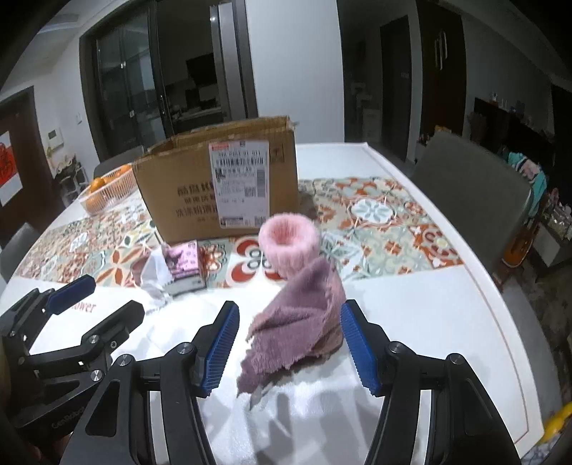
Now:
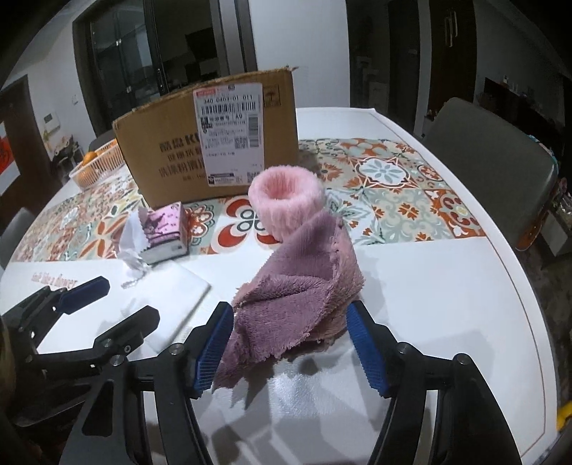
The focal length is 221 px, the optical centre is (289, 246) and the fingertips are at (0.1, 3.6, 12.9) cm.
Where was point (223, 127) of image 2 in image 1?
[235, 178]
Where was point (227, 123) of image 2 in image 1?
[238, 175]
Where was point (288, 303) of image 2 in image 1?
[294, 328]
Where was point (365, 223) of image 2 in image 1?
[355, 260]
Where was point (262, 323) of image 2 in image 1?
[275, 343]
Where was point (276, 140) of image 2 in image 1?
[280, 191]
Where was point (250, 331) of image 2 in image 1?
[266, 349]
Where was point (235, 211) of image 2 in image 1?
[244, 250]
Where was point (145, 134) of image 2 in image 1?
[164, 178]
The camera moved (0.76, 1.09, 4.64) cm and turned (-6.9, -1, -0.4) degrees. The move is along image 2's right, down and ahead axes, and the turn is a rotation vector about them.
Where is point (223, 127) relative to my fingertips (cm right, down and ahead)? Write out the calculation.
Same point in image 1: (235, 178)
Lens distortion: too large to triangulate
Depth by eye: about 20.4 cm
Right of the camera: about -7.0 cm
Down from the camera: about -12.7 cm
From the fingertips = (right, down, depth) - fingertips = (-7.0, -12.7, 20.4) - (0.1, 3.6, 12.9) = (-7.1, -16.3, 7.5) cm
Between the fingers? no
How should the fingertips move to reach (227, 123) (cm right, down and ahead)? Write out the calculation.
Same point in image 1: (238, 175)
Lens distortion: too large to triangulate
Depth by eye: about 20.1 cm
Right of the camera: about -6.6 cm
Down from the camera: about -12.9 cm
From the fingertips = (right, down, depth) - fingertips = (-6.6, -12.9, 20.1) - (0.1, 3.6, 12.9) = (-6.7, -16.5, 7.2) cm
Between the fingers? no
